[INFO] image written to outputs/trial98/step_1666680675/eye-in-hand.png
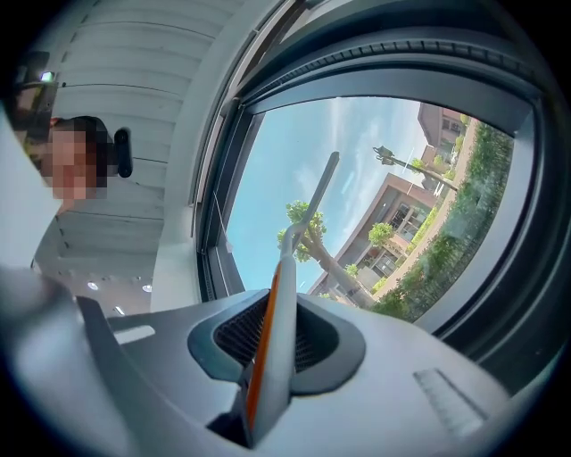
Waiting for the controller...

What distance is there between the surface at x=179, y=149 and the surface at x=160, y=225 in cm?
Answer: Estimated: 100.9 cm.
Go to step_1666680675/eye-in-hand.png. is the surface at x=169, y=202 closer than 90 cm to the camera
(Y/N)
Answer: N.
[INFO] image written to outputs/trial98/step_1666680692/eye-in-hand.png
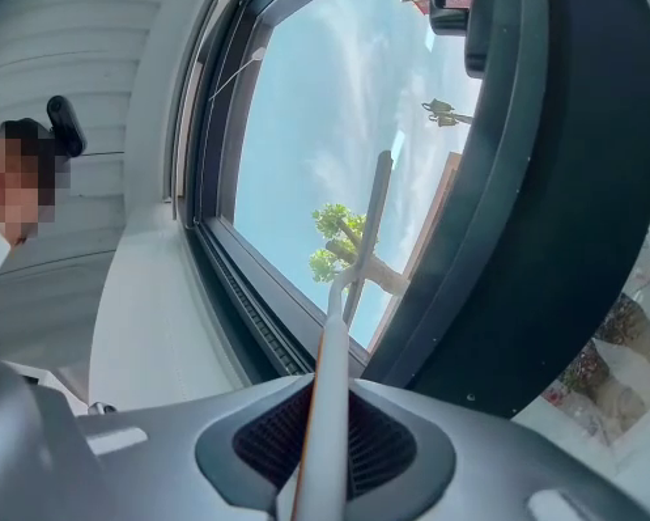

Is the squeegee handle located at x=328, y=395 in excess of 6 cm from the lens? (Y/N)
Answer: Y.
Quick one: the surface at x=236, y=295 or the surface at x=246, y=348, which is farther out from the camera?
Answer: Probably the surface at x=236, y=295.
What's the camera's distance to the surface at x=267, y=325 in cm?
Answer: I'd say 29.0 cm.
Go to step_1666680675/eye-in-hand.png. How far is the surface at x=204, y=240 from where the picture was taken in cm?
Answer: 68.7 cm.
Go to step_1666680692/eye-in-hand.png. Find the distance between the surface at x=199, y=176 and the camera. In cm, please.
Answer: About 56.6 cm from the camera.
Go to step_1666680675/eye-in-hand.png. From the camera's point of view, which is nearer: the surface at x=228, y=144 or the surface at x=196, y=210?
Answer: The surface at x=228, y=144 is the nearer one.
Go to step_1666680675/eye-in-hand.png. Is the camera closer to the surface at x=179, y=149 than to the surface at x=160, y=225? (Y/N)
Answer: Y.
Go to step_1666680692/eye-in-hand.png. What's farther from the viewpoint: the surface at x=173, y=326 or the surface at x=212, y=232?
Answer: The surface at x=212, y=232 is deeper.
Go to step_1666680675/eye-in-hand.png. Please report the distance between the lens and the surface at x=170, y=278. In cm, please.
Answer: It's about 55.0 cm away.
